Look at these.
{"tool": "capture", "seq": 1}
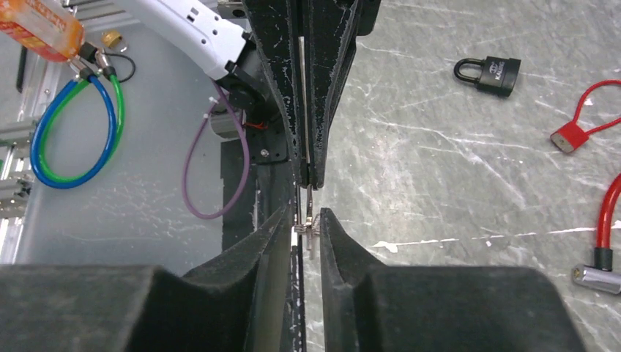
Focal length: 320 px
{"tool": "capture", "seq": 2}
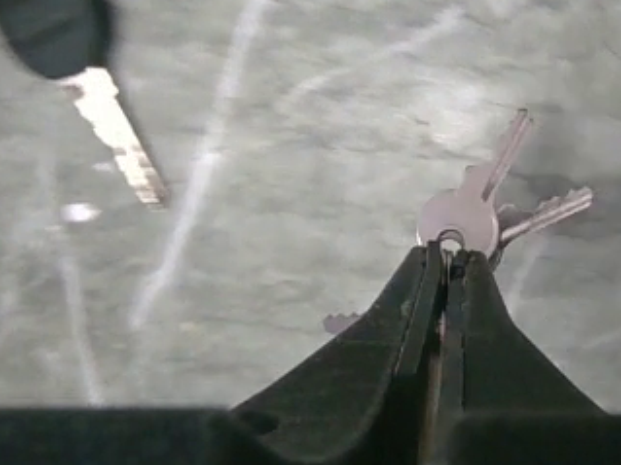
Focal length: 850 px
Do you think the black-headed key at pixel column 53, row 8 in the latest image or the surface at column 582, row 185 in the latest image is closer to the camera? The surface at column 582, row 185 in the latest image.
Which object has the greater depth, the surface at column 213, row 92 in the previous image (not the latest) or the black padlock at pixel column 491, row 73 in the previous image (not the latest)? The surface at column 213, row 92 in the previous image (not the latest).
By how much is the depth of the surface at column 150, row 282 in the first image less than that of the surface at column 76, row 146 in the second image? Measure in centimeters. 17.9 centimetres.
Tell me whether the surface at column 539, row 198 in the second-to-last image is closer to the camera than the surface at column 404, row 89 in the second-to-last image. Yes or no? Yes.
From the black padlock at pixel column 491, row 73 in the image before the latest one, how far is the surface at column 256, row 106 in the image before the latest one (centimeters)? Approx. 35.1 centimetres.
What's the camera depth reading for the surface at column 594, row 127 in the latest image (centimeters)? Approx. 15.9 centimetres.
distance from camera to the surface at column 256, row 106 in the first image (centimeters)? Approx. 45.4 centimetres.
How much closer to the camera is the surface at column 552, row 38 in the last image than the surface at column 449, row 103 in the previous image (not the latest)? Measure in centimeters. 33.9 centimetres.
